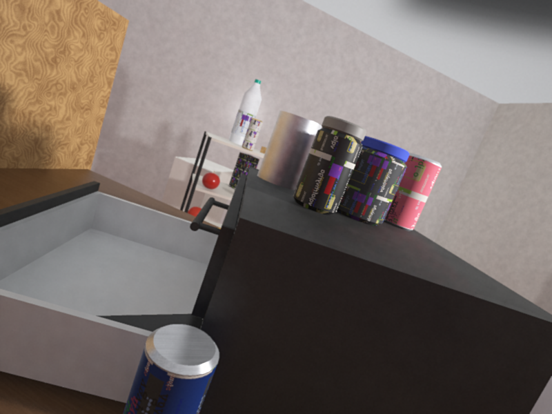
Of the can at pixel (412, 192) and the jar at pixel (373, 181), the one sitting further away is the can.
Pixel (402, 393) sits 31.3 centimetres from the camera.
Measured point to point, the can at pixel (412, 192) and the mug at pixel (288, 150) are 21.4 centimetres apart.
